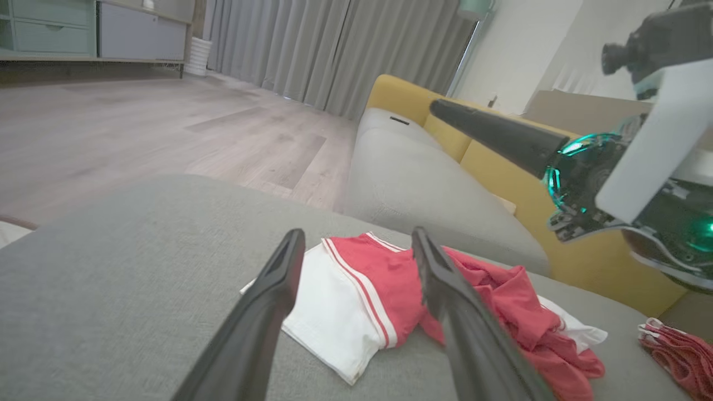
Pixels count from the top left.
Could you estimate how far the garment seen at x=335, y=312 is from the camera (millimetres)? Somewhere near 265 mm.
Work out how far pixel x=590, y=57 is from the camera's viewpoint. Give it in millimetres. Somewhere near 1567 mm.
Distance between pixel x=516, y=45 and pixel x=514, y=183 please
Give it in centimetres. ~167.5 cm
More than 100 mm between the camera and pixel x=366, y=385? yep
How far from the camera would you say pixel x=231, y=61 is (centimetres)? About 337.3 cm from the camera.
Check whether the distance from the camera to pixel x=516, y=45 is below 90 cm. nope
